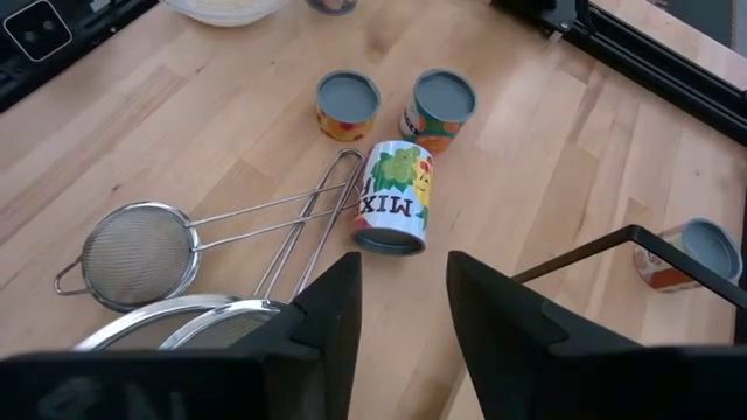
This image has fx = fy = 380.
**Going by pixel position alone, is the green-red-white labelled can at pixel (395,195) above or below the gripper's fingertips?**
The green-red-white labelled can at pixel (395,195) appears above the gripper's fingertips in the picture.

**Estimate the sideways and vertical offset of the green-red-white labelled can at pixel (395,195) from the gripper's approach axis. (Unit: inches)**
The gripper should go 0.3 inches to the right and 1.6 inches down.

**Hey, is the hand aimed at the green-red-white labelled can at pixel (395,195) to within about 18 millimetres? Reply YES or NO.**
NO.

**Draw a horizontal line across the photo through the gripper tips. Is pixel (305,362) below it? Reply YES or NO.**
YES.

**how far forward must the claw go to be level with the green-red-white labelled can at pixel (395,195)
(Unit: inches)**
That'd be 7.7 inches.

